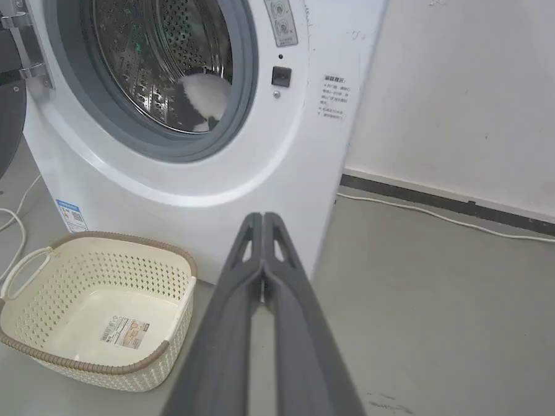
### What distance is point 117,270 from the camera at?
About 624 mm.

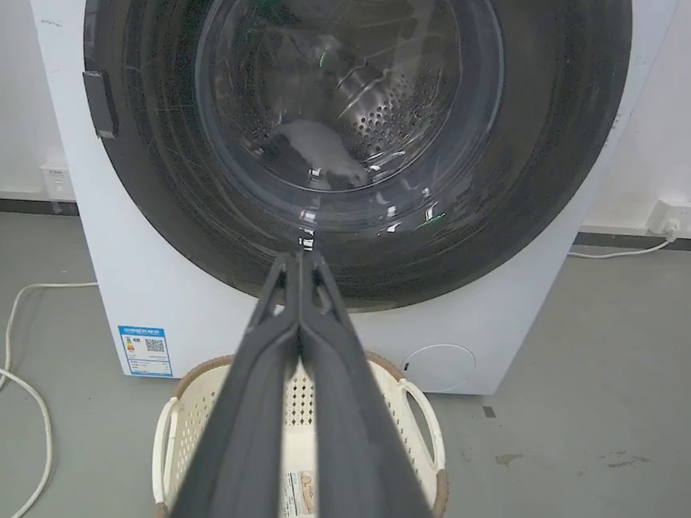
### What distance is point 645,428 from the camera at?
About 701 mm.

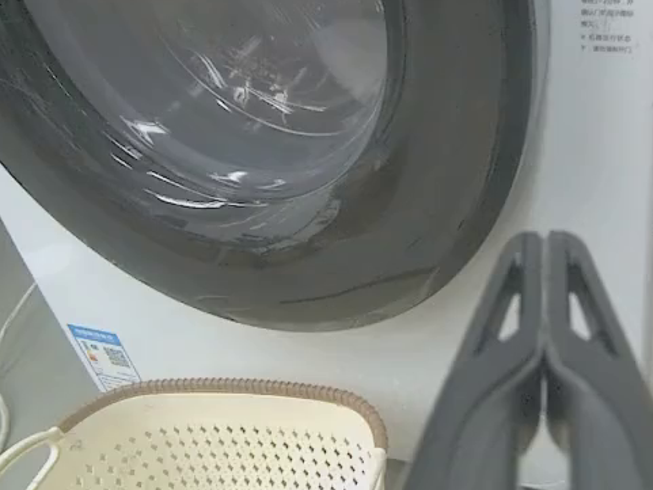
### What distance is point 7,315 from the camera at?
About 1139 mm.

